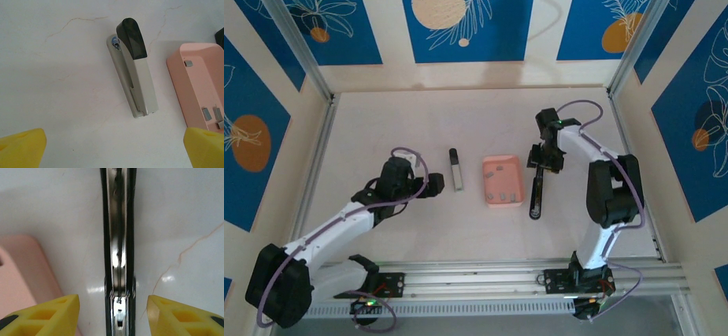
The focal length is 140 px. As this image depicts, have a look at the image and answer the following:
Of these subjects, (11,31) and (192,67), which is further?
(192,67)

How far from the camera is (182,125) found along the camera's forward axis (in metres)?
0.250

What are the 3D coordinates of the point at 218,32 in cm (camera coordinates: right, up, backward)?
(28.6, 13.8, -36.8)

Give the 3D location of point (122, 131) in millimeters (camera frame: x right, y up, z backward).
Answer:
(15, -72, -208)

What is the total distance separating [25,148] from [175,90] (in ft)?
0.851

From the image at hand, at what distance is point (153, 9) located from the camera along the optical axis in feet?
1.049

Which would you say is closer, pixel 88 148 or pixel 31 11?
pixel 88 148

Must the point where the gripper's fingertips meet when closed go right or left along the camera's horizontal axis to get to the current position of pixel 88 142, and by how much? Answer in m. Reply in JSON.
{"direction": "left", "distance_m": 0.035}

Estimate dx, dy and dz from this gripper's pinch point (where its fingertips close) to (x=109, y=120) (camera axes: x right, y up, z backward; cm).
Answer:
(-0.5, -2.0, -11.3)

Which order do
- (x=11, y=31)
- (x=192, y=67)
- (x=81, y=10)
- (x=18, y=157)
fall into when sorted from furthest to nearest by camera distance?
(x=192, y=67)
(x=81, y=10)
(x=11, y=31)
(x=18, y=157)

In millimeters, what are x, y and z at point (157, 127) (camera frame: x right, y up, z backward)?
(77, -73, -231)

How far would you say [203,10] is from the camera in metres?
0.396

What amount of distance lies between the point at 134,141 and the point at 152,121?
0.150 ft

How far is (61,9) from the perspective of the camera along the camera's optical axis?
9.28 inches

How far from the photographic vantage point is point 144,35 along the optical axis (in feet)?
0.933

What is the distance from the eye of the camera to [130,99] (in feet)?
0.723

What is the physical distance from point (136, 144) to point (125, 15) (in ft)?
0.810

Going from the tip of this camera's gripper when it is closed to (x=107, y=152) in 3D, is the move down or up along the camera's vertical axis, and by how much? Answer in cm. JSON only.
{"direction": "down", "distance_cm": 6.1}

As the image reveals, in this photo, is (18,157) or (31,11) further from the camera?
(31,11)

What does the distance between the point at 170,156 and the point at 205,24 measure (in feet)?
1.192

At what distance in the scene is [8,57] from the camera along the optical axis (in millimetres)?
185

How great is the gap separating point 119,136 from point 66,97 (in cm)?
9.6

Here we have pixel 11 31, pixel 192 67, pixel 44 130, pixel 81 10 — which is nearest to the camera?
pixel 44 130

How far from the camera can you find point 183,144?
238 millimetres

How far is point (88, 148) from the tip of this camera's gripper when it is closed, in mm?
111

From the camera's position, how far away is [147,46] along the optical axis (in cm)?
27.9

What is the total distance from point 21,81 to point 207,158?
0.683 feet
